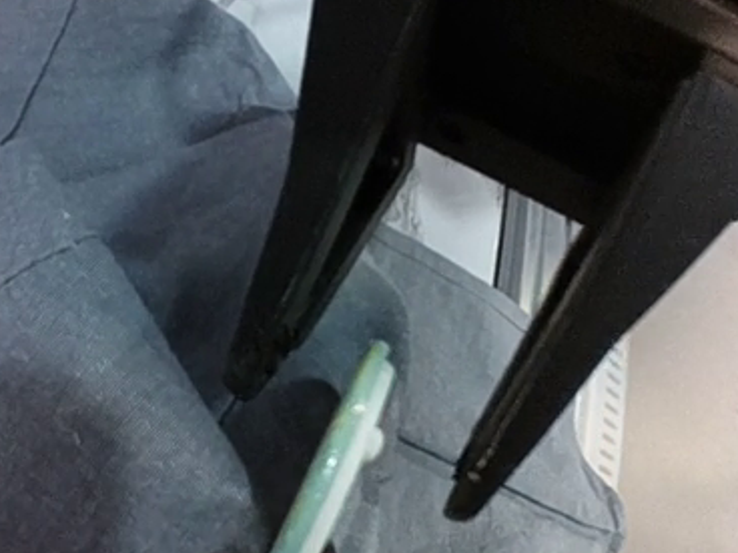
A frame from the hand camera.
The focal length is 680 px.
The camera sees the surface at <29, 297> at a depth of 9.5 centimeters.
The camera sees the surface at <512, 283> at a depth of 38.6 centimeters.
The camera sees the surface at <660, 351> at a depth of 51.8 centimeters.
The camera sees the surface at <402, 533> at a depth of 27.7 centimeters.
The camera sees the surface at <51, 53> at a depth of 22.6 centimeters.
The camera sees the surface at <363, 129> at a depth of 10.0 centimeters.
